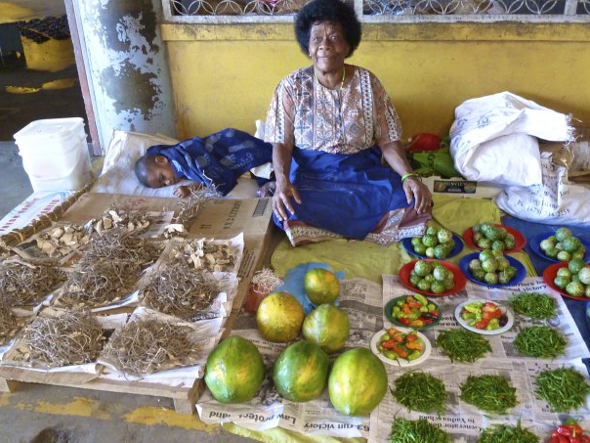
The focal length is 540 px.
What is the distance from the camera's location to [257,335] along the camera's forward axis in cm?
233

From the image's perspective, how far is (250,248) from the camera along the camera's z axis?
286cm

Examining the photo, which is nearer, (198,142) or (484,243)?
(484,243)

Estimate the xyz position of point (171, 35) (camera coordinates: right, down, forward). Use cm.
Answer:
(-90, -134, 391)

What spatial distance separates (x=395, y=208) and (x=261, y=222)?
759 mm

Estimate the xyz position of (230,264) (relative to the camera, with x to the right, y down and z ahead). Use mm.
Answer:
(-317, 210, 2626)

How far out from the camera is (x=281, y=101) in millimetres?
3136

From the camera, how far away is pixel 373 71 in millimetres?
3863

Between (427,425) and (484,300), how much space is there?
2.79 feet

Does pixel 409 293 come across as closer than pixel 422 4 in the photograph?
Yes

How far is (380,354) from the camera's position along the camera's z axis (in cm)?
216

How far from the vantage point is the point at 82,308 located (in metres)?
2.32

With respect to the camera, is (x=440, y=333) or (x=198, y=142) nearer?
(x=440, y=333)

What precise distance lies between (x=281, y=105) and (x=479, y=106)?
1.38m

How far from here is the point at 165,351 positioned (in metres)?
2.02

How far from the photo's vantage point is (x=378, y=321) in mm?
2422

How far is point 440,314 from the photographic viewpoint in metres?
2.39

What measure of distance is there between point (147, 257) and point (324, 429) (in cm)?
126

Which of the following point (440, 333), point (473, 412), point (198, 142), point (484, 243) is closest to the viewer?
point (473, 412)

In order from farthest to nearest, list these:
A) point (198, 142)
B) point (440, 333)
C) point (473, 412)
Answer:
point (198, 142) > point (440, 333) > point (473, 412)

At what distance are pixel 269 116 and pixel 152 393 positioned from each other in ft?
5.85

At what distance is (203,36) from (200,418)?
281 centimetres

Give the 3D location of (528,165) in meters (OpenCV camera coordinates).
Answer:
(1.39, -0.33, 3.19)
